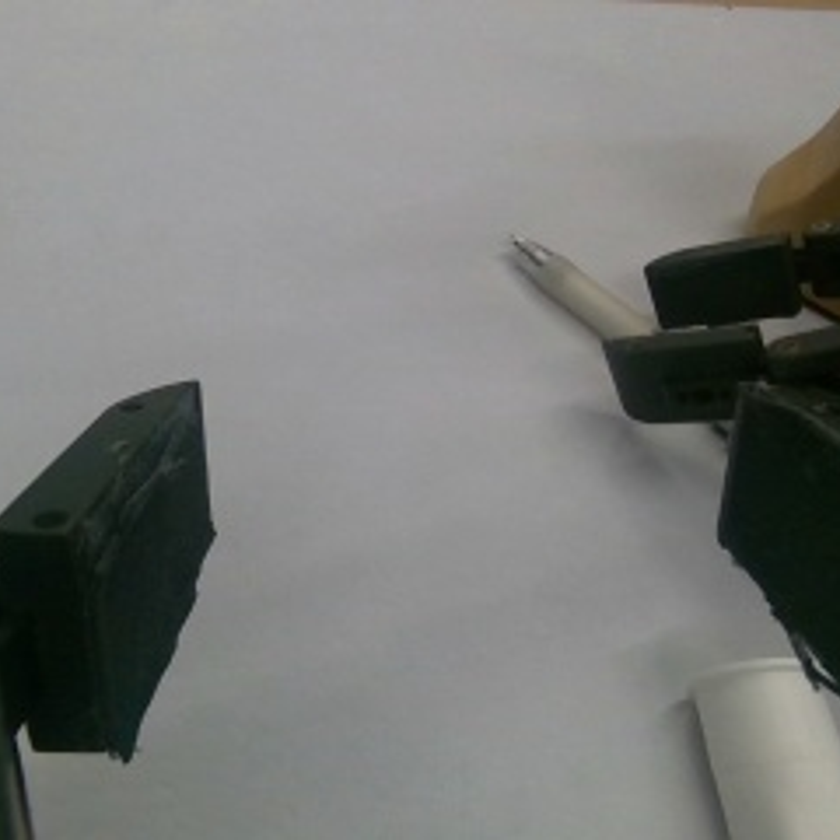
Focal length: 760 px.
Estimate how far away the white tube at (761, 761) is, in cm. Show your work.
True size ≈ 2.3 cm
Edges: (716, 774), (838, 741)
Apparent size = √((838 − 716)² + (774 − 741)²) = 126 px
Distance from the camera = focal length × true size / apparent size = 760 × 2.3 / 126 = 13.9 cm
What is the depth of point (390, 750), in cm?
14.5
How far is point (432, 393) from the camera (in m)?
0.204
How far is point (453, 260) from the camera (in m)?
0.240
